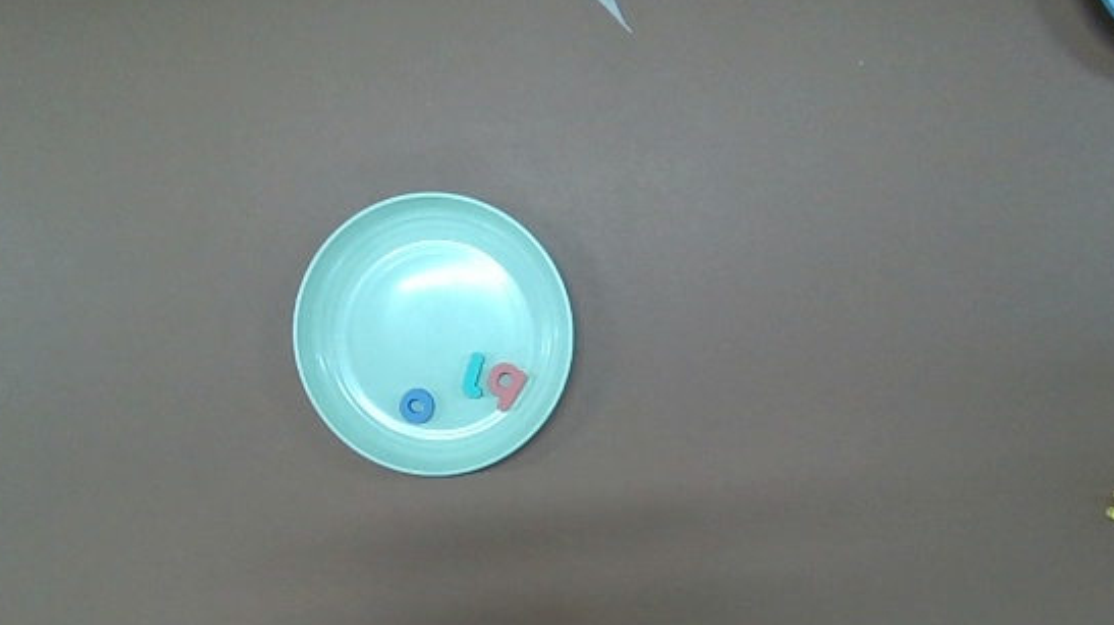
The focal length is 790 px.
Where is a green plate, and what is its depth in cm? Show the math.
Position in the image: (430, 318)
Opposite edges: (433, 194), (433, 475)
Size in the image = 475 - 194 = 281 px
True size ≈ 19.7 cm
Depth = focal length · true size / size in the image = 790 · 19.7 / 281 = 55.4 cm
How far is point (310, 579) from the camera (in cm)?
60.1
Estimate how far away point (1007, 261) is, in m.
0.556
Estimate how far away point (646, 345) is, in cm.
57.2
